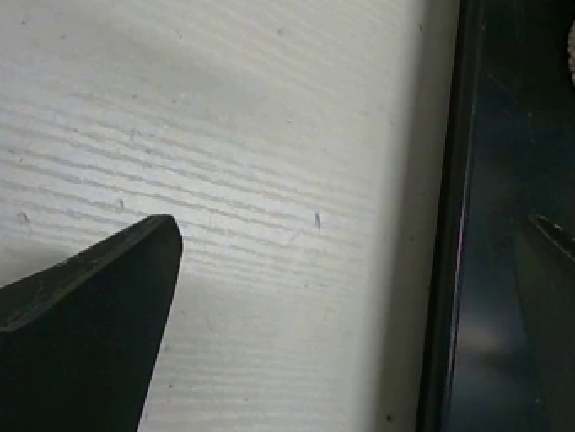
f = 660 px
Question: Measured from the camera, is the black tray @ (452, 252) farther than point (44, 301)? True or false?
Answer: true

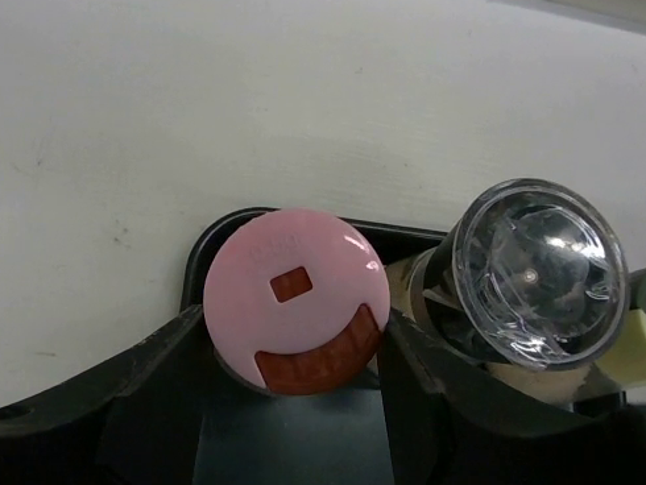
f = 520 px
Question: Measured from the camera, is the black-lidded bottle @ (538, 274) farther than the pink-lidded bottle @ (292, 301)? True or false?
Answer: true

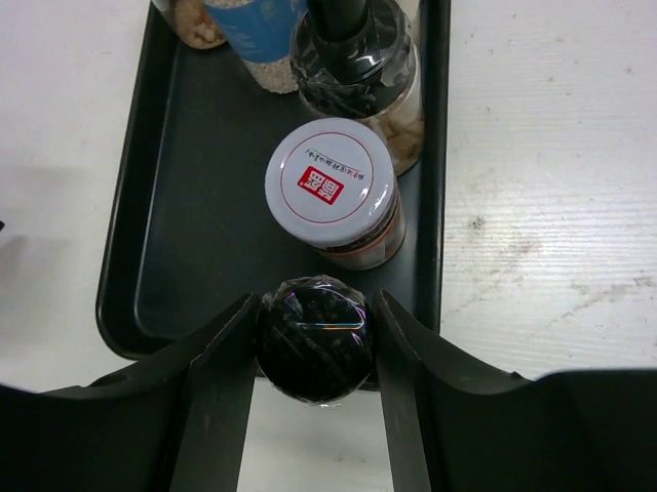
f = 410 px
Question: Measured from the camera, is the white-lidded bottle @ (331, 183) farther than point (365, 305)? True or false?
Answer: true

